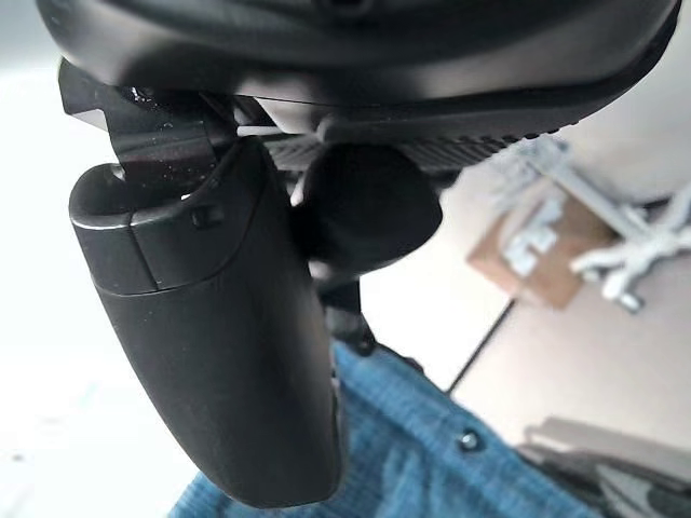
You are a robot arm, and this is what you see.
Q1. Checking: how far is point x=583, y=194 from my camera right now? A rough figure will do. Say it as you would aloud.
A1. One thousand sixty-eight millimetres.

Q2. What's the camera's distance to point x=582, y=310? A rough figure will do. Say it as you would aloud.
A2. One thousand one hundred seventy-one millimetres.

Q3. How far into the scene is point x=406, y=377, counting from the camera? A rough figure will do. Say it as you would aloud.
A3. Two hundred ninety millimetres.

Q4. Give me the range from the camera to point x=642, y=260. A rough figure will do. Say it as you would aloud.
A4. One thousand forty-six millimetres.

